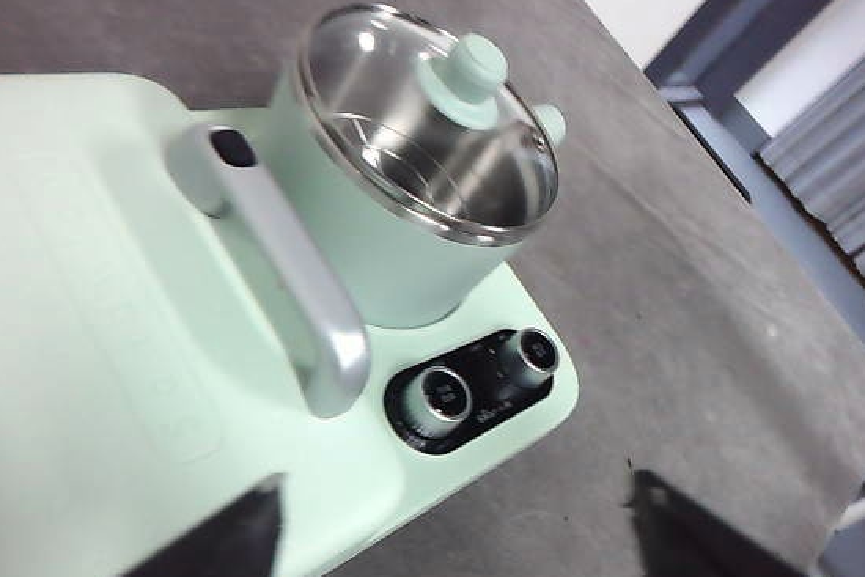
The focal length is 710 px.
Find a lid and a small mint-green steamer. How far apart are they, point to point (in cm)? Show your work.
Lid: at (412, 104), depth ≈ 35.8 cm
Small mint-green steamer: at (420, 220), depth ≈ 33.1 cm
Difference in the image plane ≈ 6.2 cm
Depth difference = 35.8 - 33.1 = 2.7 cm
Distance = sqrt(difference in the image plane^2 + depth difference^2) = sqrt(6.2^2 + 2.7^2) = 6.8 cm
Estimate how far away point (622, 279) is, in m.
0.67
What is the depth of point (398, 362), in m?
0.39
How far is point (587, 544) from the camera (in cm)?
46.7
